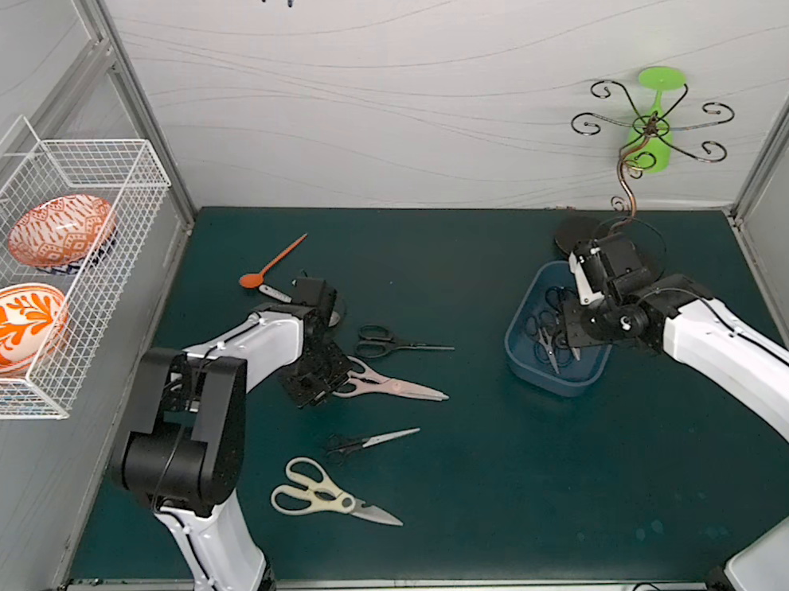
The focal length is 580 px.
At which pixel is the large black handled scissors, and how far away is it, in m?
(375, 342), 1.030 m
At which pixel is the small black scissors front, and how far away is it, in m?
(338, 449), 0.905 m
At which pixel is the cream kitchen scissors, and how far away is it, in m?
(313, 488), 0.861 m
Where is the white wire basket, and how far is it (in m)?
(9, 309), 0.647 m
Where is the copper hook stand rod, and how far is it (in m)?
(642, 149), 0.953 m
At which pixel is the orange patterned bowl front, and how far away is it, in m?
(8, 329), 0.646 m
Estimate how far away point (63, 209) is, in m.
0.735
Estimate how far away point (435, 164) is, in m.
1.170
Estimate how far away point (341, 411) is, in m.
0.965
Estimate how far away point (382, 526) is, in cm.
83.4
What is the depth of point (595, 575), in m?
0.797
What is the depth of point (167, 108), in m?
1.066
